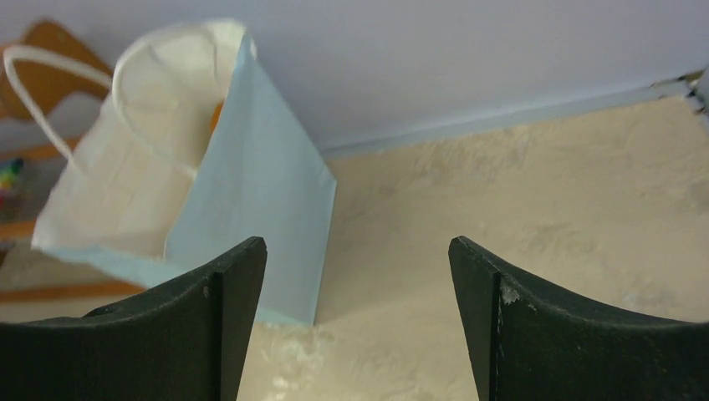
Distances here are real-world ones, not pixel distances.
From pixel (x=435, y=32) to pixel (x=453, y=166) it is 17.9 cm.
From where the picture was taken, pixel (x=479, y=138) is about 51.3 cm away.
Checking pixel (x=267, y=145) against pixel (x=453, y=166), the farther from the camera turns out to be pixel (x=453, y=166).
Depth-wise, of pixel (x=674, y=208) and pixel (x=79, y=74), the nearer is pixel (x=79, y=74).
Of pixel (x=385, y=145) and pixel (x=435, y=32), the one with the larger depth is pixel (x=385, y=145).
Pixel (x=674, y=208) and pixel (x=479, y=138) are 24.0 cm apart.
